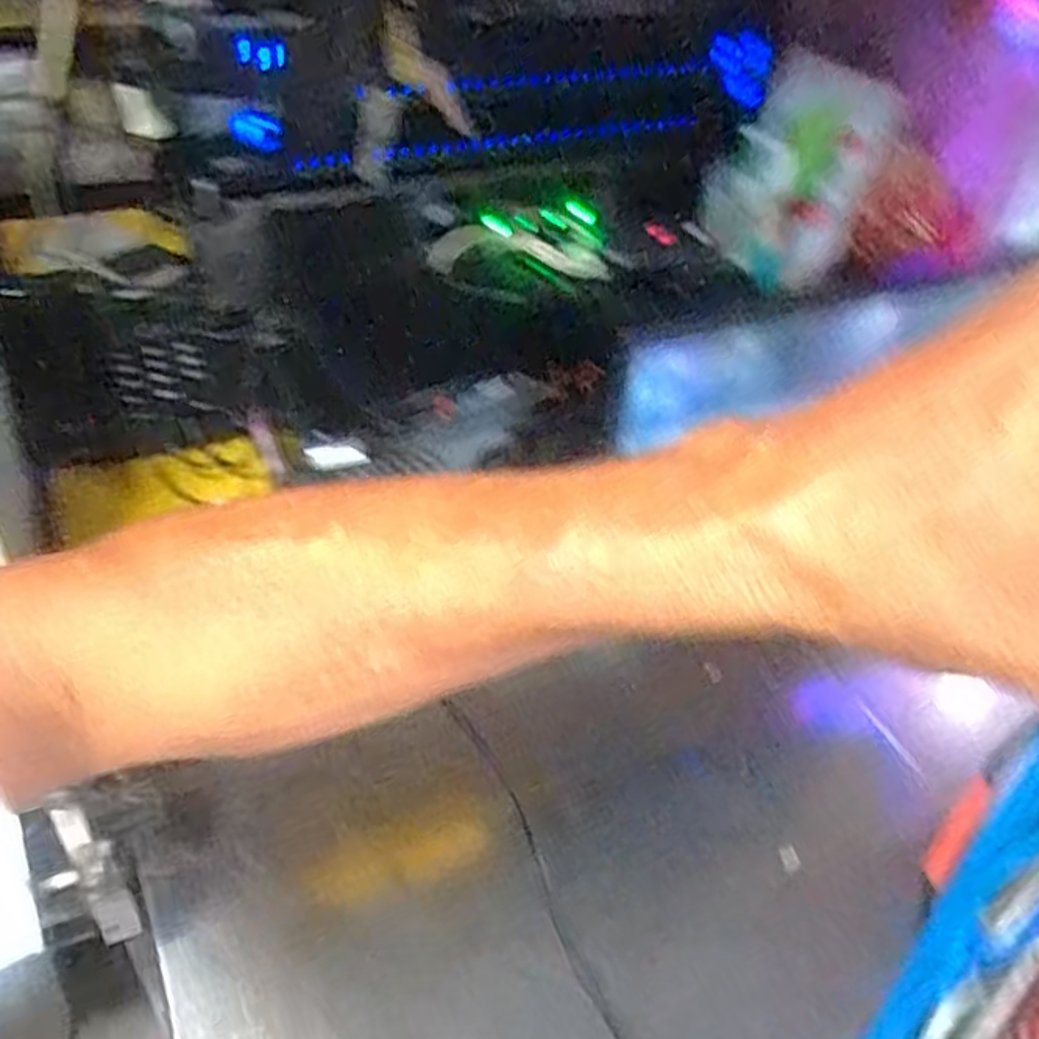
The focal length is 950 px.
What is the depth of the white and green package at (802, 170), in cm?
72.2
